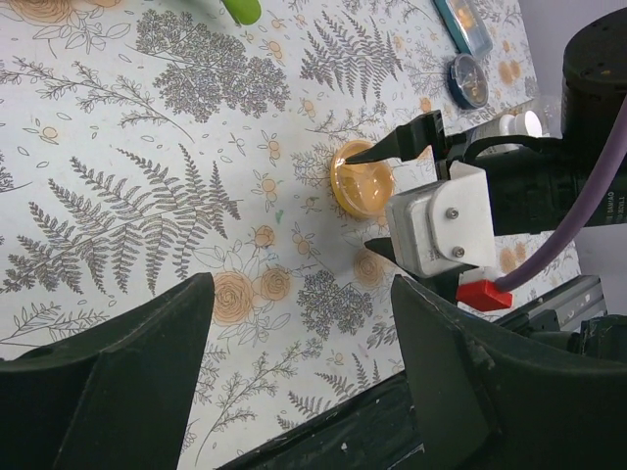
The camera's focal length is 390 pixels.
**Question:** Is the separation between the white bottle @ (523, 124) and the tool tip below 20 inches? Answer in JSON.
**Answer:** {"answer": true}

